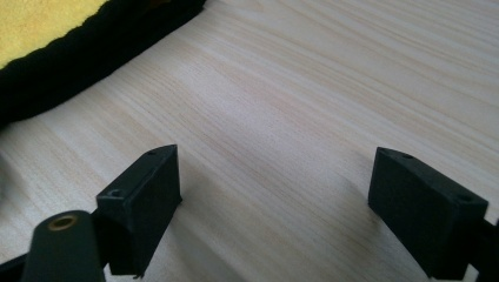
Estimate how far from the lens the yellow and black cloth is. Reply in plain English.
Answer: The depth of the yellow and black cloth is 12.6 centimeters.
